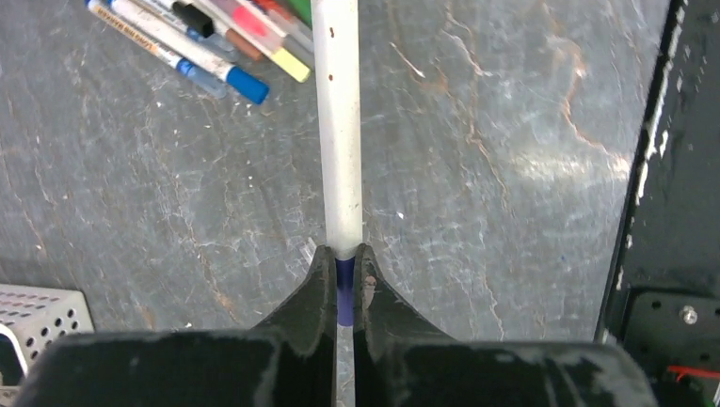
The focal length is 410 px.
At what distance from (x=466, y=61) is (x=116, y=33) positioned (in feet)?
0.93

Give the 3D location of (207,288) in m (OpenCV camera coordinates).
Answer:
(-0.150, 0.083, 0.398)

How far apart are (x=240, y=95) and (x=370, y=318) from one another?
0.29m

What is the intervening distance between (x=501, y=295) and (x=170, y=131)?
12.35 inches

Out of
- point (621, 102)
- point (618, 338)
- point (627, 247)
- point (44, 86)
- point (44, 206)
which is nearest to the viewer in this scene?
point (621, 102)

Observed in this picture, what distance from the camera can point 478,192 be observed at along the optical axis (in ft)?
1.02

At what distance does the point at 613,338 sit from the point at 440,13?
28.6cm

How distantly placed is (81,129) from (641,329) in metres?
0.51

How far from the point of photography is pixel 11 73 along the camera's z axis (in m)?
0.36

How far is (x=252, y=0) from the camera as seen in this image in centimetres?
29.1

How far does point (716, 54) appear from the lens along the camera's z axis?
25.4 cm

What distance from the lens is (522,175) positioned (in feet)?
0.99

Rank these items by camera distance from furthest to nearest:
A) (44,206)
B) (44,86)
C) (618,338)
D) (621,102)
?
(44,206) > (44,86) > (618,338) > (621,102)

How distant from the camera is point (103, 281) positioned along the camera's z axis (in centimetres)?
42.5

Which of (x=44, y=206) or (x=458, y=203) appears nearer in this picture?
(x=458, y=203)

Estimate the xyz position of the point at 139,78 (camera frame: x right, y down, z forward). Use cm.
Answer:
(-18.7, -10.6, 33.9)

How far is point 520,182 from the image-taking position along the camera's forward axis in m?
0.30

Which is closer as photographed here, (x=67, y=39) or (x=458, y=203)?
(x=458, y=203)

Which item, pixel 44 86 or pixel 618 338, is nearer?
pixel 618 338

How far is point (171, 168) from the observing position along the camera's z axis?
0.36 m

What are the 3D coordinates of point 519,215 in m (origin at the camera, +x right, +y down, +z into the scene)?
(0.121, 0.009, 0.312)

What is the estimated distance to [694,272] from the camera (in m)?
0.30

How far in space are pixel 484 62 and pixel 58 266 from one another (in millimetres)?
470
